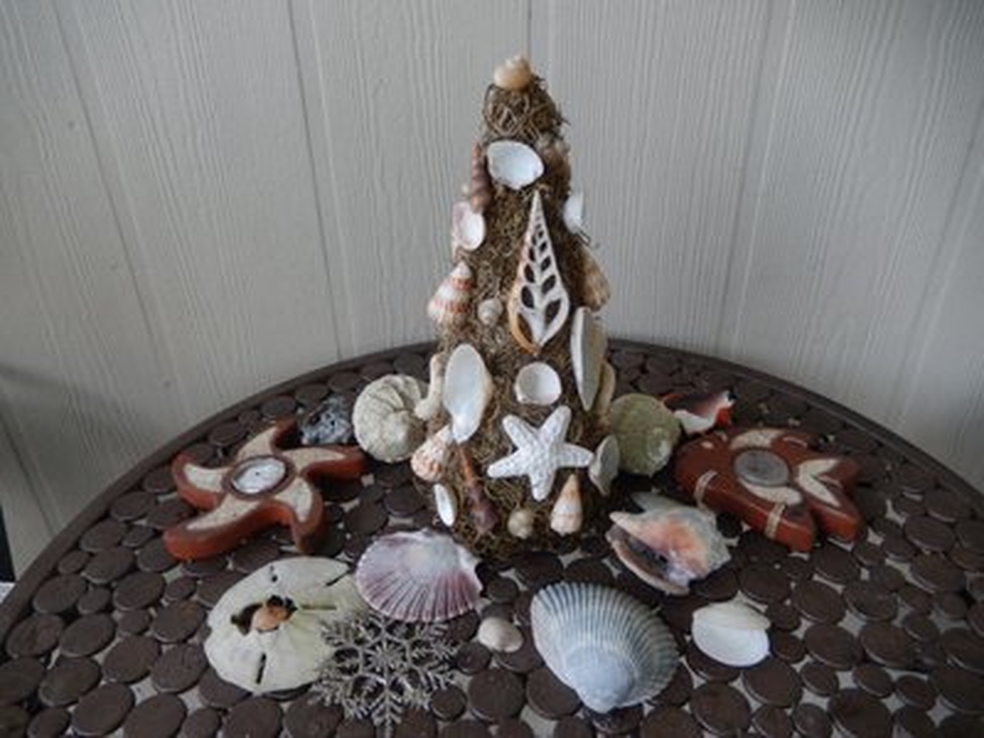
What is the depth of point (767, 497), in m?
0.486
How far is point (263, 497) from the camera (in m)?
0.545
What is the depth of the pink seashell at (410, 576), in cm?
44.2
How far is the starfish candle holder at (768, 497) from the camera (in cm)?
49.9
